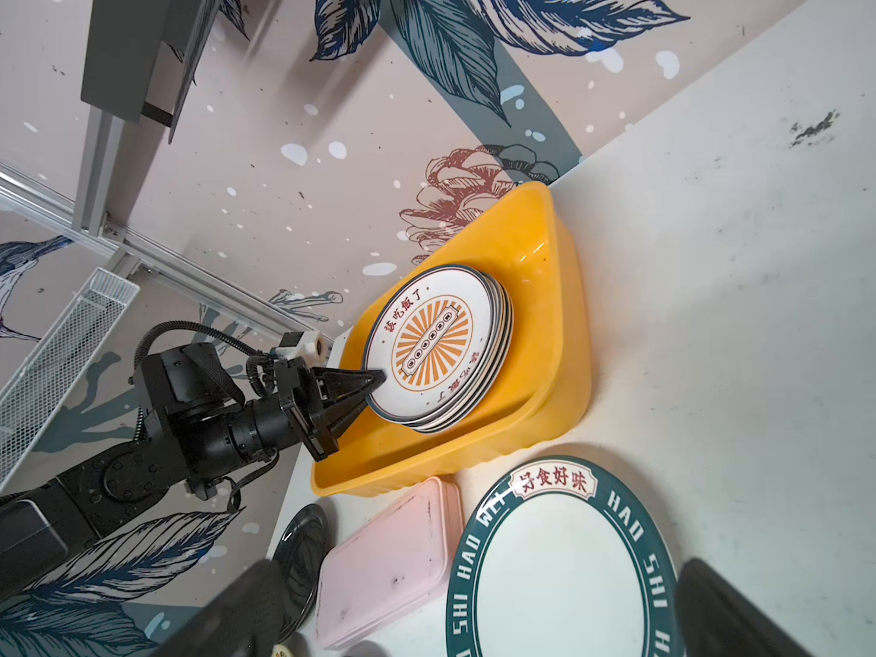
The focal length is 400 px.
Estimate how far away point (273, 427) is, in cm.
39.2
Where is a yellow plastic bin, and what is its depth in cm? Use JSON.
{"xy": [514, 243], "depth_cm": 44.3}
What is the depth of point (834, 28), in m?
0.306
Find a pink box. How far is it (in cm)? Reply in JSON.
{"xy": [384, 572], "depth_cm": 36.5}
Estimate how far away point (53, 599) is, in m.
0.510
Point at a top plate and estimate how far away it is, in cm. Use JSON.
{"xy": [431, 335], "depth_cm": 45.1}
